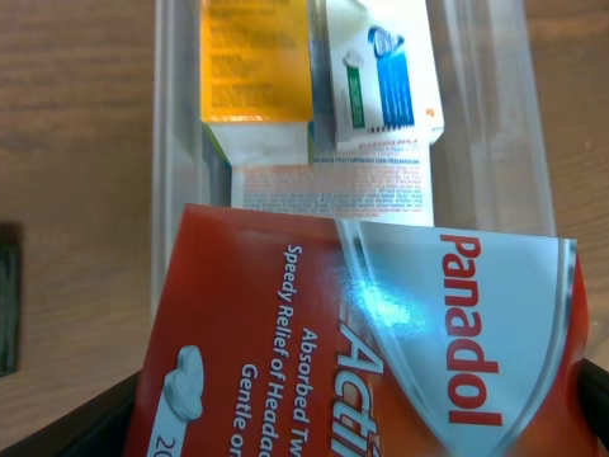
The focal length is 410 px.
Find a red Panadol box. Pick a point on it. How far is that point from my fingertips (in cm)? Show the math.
Where the fingertips would meet: pixel (352, 375), depth: about 9.5 cm
Red Panadol box: pixel (360, 338), depth: about 7.3 cm
Forward = object depth - fingertip depth = 7.3 - 9.5 = -2.2 cm
Right of the fingertips: about 0.2 cm
Down from the fingertips: about -1.4 cm
Distance = sqrt(forward^2 + right^2 + down^2) = sqrt((-2.2)^2 + 0.2^2 + (-1.4)^2) = 2.6 cm
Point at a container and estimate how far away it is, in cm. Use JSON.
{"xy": [490, 169], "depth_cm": 25.3}
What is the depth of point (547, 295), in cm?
7.6
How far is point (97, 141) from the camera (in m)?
0.22
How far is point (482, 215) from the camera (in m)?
0.25
